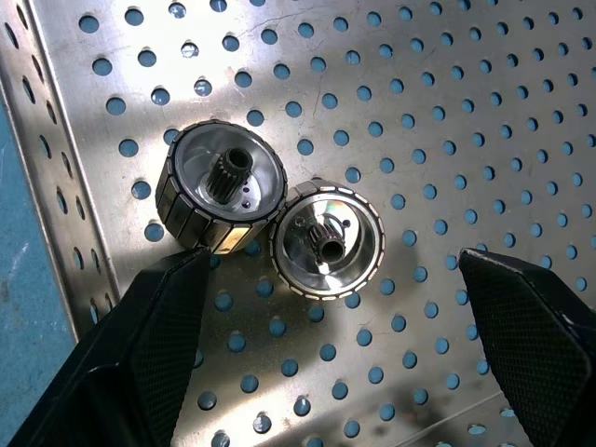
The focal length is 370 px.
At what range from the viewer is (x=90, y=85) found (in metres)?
0.121

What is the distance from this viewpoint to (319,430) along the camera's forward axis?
12.8 cm

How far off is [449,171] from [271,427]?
119 millimetres

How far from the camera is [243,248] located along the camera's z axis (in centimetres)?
12.5

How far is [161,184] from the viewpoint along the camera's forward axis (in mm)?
113

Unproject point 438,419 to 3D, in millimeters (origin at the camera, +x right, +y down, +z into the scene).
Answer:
(56, 76, 139)

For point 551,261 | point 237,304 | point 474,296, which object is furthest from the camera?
point 551,261

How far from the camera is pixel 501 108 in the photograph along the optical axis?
160mm

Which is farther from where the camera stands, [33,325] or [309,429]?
[309,429]

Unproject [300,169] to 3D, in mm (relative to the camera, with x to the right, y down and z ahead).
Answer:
(3, -20, 135)

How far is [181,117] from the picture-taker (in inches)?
5.03

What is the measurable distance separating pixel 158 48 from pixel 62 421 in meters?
0.118

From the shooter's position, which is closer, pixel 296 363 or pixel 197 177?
pixel 197 177

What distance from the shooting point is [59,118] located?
117 mm

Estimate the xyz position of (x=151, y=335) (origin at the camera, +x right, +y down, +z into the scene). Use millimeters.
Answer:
(-25, 20, 65)

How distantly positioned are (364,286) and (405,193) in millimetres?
41

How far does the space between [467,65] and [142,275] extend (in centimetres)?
15.6

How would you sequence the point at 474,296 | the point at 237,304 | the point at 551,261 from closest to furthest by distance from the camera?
the point at 474,296 → the point at 237,304 → the point at 551,261

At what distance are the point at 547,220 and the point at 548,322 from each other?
0.379 feet

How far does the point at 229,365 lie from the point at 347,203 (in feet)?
0.226

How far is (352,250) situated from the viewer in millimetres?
131

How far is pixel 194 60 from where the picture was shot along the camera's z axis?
0.427ft

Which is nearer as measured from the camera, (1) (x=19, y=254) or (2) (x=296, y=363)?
(1) (x=19, y=254)
